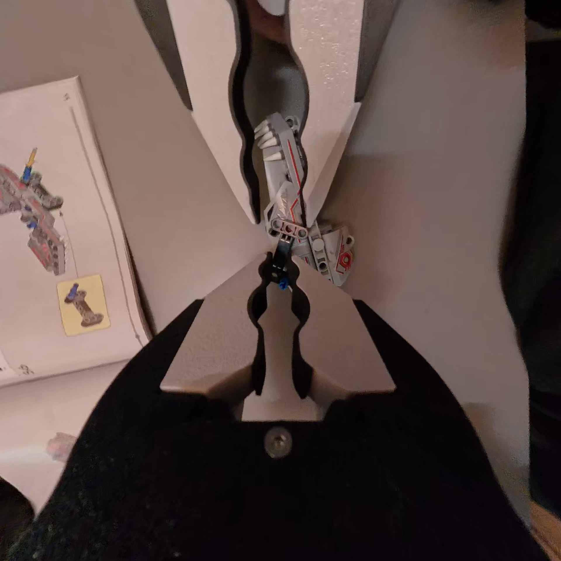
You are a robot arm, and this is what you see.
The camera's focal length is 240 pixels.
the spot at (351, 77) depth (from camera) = 8.9 centimeters
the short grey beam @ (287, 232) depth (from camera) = 14.3 centimeters
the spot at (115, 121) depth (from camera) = 15.9 centimeters
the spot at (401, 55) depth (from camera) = 15.7 centimeters
